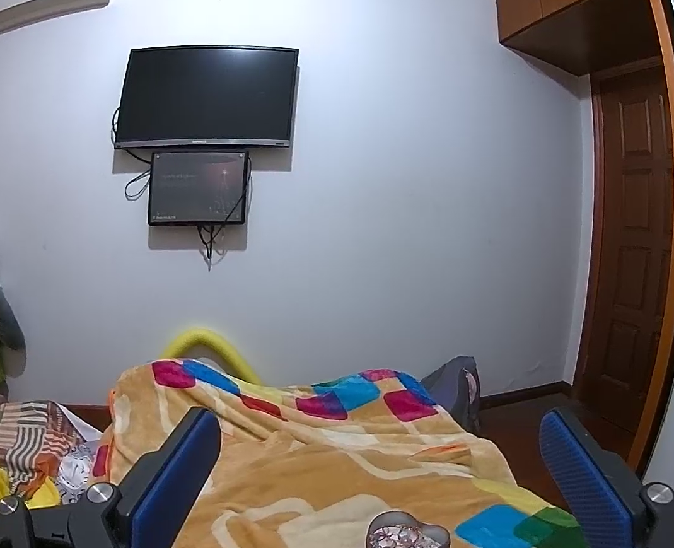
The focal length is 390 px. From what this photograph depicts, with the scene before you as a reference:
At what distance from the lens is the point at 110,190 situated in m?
1.395

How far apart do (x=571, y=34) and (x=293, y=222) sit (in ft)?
5.553

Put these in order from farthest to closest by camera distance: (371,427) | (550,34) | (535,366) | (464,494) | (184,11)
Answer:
(535,366), (550,34), (184,11), (371,427), (464,494)

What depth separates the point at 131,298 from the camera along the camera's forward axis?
1.462 meters

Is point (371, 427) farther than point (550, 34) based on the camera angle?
No

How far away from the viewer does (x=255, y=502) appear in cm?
46.1

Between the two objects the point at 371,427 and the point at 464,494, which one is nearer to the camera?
the point at 464,494

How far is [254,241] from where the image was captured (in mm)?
1575

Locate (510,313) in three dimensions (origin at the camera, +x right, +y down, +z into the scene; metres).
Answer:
(0.936, 0.208, 1.946)

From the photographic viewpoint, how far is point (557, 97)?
6.180ft

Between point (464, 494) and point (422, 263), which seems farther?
point (422, 263)

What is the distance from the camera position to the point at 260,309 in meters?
1.610

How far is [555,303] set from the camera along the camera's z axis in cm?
203.1

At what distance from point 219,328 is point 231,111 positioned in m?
0.886

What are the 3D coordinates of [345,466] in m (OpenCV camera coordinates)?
(0.008, 0.292, 0.540)

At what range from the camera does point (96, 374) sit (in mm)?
1441

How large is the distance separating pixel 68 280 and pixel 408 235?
154.0 centimetres

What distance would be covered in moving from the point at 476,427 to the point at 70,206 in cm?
203.0

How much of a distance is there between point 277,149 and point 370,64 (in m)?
0.591

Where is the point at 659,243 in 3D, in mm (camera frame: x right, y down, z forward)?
(1611, -190, 1453)

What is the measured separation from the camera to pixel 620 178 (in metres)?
1.696

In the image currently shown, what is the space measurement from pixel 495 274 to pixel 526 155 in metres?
0.685

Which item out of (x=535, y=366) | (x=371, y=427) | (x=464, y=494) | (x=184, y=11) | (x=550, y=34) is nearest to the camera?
(x=464, y=494)
